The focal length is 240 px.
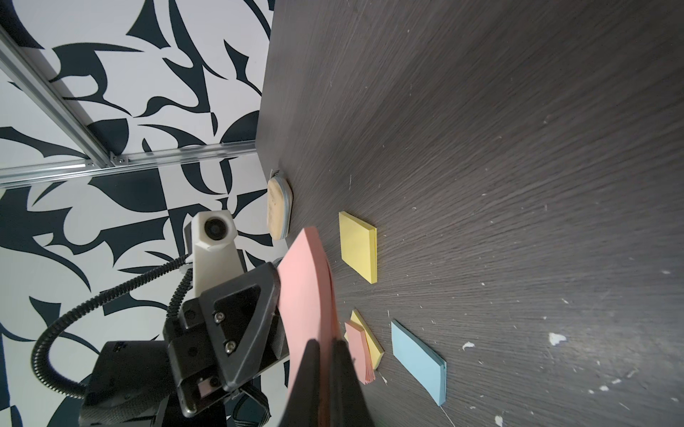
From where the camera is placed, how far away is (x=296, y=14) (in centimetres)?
36.2

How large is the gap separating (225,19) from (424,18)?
0.422m

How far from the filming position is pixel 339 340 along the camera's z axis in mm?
90

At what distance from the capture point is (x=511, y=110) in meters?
0.148

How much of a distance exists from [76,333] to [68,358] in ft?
0.172

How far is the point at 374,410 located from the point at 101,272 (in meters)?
0.734

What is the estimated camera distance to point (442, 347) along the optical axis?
0.248 meters

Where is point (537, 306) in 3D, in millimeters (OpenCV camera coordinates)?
(140, 57, 161)

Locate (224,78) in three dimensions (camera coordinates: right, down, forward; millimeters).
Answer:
(-246, -300, 561)

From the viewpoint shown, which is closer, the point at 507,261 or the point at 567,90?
the point at 567,90

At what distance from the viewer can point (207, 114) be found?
0.646 m

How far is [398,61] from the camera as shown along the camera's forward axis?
21.5 centimetres

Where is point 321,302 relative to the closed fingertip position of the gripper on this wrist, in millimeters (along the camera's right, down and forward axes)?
(-4, -18, 1)

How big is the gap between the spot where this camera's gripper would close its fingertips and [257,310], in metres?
0.076

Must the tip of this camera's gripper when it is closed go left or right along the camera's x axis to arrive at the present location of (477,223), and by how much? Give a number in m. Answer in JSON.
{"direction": "right", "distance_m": 0.113}

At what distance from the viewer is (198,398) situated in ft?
0.517

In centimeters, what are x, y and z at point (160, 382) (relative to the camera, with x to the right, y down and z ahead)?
(-14.1, 13.0, 20.0)

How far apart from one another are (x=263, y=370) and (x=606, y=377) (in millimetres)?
211

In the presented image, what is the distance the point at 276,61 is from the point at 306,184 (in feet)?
0.774

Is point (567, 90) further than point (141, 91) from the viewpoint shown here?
No

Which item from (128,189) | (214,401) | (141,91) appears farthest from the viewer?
(128,189)

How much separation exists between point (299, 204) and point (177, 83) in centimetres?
37.0

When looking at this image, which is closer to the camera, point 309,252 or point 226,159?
point 309,252

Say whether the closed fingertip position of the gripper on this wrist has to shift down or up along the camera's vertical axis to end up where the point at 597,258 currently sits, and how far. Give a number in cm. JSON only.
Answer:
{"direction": "up", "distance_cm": 2.9}

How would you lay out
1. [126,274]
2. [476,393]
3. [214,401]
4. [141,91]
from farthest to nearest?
1. [126,274]
2. [141,91]
3. [476,393]
4. [214,401]

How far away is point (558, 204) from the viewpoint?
13.9 centimetres

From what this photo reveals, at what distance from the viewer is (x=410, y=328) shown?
0.950ft
